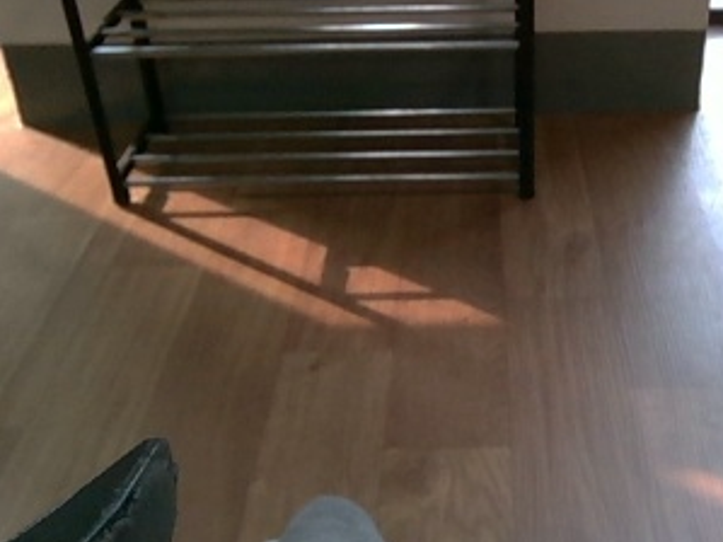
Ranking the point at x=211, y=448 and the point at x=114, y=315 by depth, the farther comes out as the point at x=114, y=315.
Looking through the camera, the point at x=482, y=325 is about 0.918 m away.
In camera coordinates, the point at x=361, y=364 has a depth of 0.889 m.
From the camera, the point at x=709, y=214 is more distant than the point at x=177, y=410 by 0.189 m.
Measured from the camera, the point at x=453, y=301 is 0.952 m away.
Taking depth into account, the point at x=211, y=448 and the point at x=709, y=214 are 0.603 m apart.
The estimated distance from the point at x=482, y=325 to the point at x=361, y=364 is 0.123 m.
